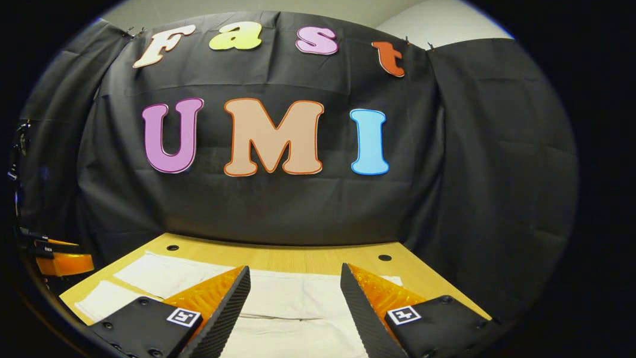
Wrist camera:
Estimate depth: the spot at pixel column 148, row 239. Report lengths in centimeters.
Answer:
51.6 centimeters
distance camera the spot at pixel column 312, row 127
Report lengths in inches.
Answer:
24.0 inches
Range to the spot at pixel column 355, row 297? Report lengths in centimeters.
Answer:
10.9 centimeters
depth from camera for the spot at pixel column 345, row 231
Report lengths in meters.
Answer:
0.705 meters
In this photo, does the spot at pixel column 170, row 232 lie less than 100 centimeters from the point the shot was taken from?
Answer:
yes
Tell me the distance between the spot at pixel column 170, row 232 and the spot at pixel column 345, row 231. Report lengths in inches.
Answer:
28.4 inches
